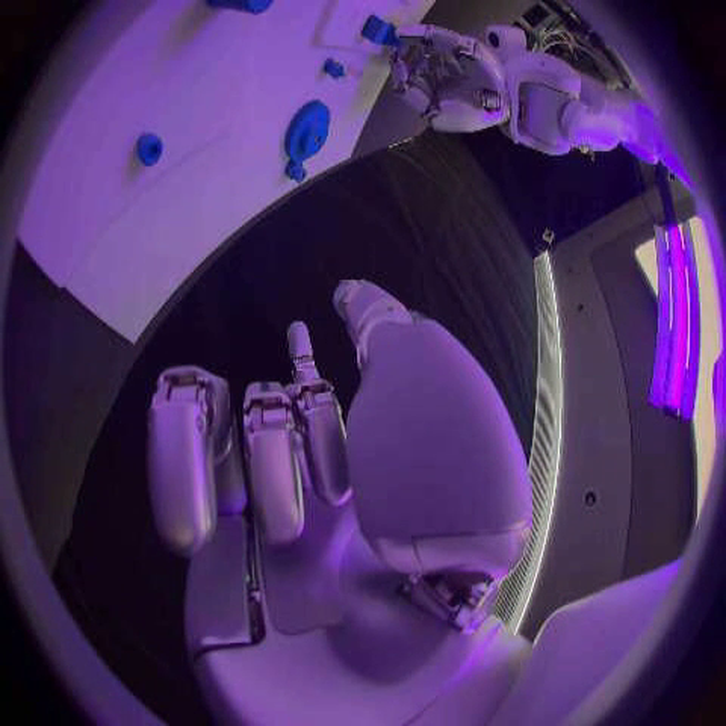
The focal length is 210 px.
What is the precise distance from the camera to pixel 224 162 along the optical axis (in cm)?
11.5

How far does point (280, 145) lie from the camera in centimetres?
15.5

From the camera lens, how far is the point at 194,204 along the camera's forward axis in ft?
0.382

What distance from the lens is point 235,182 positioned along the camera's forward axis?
5.63 inches

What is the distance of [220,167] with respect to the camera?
114 millimetres

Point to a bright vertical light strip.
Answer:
(670, 288)

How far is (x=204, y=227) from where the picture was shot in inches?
5.79
